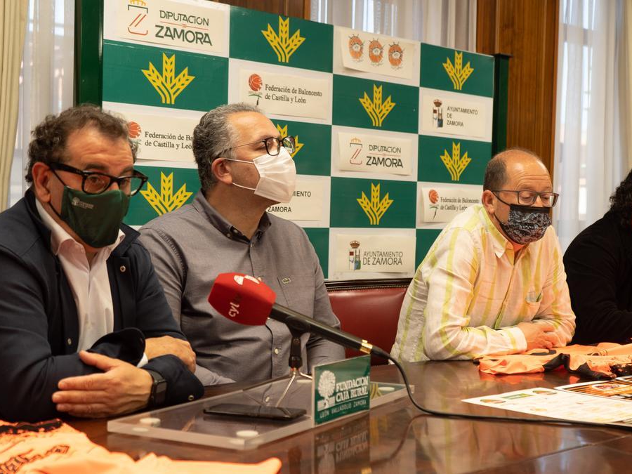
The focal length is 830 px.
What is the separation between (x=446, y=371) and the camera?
201 centimetres

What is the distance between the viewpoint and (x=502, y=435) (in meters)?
1.35

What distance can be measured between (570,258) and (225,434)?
7.08 feet

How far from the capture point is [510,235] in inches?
104

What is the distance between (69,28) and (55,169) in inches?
85.9

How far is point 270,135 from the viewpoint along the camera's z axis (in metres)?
2.48

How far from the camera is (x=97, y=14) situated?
11.0ft

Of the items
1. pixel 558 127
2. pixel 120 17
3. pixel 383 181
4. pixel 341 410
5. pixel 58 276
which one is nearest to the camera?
pixel 341 410

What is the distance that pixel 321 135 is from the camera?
4130mm

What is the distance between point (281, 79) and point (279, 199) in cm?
166

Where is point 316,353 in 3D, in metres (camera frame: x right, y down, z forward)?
(0.00, 0.34, 2.39)

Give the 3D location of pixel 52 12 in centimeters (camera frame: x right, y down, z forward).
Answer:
(-116, -99, 370)

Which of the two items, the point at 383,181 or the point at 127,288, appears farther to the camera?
the point at 383,181

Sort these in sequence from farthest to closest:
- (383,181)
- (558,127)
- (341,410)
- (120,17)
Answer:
(558,127) → (383,181) → (120,17) → (341,410)

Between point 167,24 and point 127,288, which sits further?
point 167,24

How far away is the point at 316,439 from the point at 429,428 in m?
0.21

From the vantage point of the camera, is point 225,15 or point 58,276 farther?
point 225,15

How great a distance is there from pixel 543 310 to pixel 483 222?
14.8 inches

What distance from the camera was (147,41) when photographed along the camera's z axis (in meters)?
3.51

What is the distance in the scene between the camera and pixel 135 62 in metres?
3.48

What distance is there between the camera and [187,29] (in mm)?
3644

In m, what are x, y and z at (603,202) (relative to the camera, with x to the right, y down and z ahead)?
(2.20, -0.26, 6.28)

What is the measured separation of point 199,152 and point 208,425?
1357 millimetres
